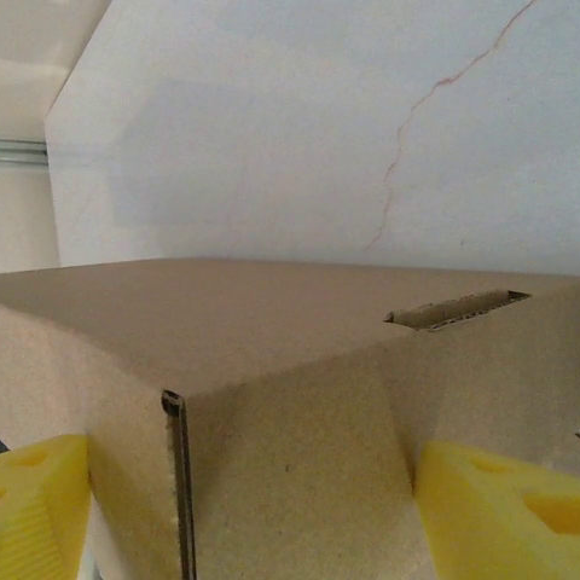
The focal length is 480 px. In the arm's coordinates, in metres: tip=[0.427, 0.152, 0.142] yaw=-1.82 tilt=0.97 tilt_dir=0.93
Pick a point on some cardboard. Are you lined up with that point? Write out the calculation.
Cardboard: at (249, 399)
Where the gripper would land if lowered straight down: (260, 459)
Offset right in the image ≈ 0.015 m (measured in the arm's xy plane; from this camera angle, the point appears left of the landing spot)
Offset up in the image ≈ 0.020 m
Image right, in the arm's axes = (cos(yaw), sin(yaw)) = (cos(-1.82), sin(-1.82)) = (-0.247, -0.969)
Image up, in the arm's axes = (-sin(yaw), cos(yaw)) = (0.969, -0.247)
Move = offset right · image right + offset up · image up = 0.015 · (-0.247, -0.969) + 0.020 · (0.969, -0.247) = (0.016, -0.019) m
New position = tip + move = (0.427, 0.152) + (0.016, -0.019) = (0.443, 0.133) m
Distance to move = √(0.016² + (-0.019)²) = 0.025 m
Lined up (within 0.02 m)? 0.025 ≥ 0.02, so no
